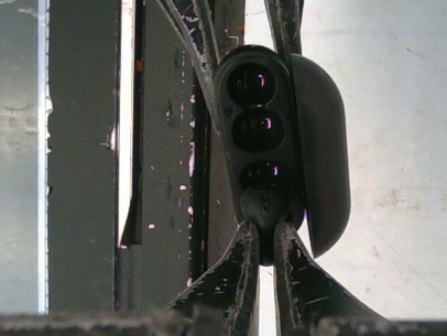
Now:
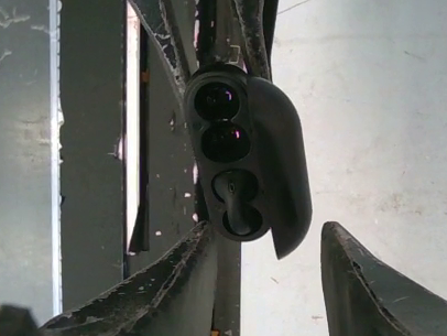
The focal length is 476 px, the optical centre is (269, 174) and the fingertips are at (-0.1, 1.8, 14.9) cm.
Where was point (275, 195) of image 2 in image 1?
[315, 186]
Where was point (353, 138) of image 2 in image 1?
[354, 133]
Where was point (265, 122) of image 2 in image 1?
[309, 106]
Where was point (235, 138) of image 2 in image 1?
[265, 127]
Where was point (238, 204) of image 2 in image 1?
[273, 197]
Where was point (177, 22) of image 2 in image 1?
[205, 4]
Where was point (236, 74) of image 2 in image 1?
[272, 56]
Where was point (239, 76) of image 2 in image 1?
[275, 58]
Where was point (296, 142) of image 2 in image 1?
[339, 128]
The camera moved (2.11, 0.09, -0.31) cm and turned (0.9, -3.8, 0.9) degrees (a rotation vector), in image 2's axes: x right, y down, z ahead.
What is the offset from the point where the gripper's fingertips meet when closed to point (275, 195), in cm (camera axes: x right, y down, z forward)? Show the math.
Same point in image 1: (315, 186)
Lens distortion: small
With the camera's turn undone = (315, 186) rotated by (-0.9, 3.8, -0.9) degrees = (347, 193)
Parallax in x = 347 − 275 = 72 px
Pixels from centre = 347 − 269 = 78 px
Depth = (focal length × move right − pixels from centre × move ahead) ÷ parallax = (476 × 2.11 − 78 × (-0.31)) ÷ 72 = (1004.36 − (-24.18)) ÷ 72 = 1028.54 ÷ 72 = 14.3 cm
Right of the camera = (x − centre x) × depth ÷ focal length = (275 − 269) × 14.3 ÷ 476 = 0.2 cm
Down from the camera = (y − centre y) × depth ÷ focal length = (195 − 174) × 14.3 ÷ 476 = 0.6 cm
From the fingertips = (right, down, depth) − fingertips = (0.2, 0.6, 14.3) − (-0.1, 1.8, 14.9) = (0.3, -1.2, -0.6) cm
Between the fingers? maybe
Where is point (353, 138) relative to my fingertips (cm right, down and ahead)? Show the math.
Same point in image 1: (354, 133)
Lens distortion: small
With the camera's turn undone = (354, 133) rotated by (-0.9, 3.8, -0.9) degrees = (386, 138)
Parallax in x = 386 − 353 = 33 px
Pixels from centre = 386 − 269 = 117 px
Depth = (focal length × move right − pixels from centre × move ahead) ÷ parallax = (476 × 2.11 − 117 × (-0.31)) ÷ 33 = (1004.36 − (-36.27)) ÷ 33 = 1040.63 ÷ 33 = 31.5 cm
Right of the camera = (x − centre x) × depth ÷ focal length = (353 − 269) × 31.5 ÷ 476 = 5.6 cm
Down from the camera = (y − centre y) × depth ÷ focal length = (138 − 174) × 31.5 ÷ 476 = -2.4 cm
From the fingertips = (right, down, depth) − fingertips = (5.6, -2.4, 31.5) − (-0.1, 1.8, 14.9) = (5.7, -4.2, 16.6) cm
Between the fingers? no
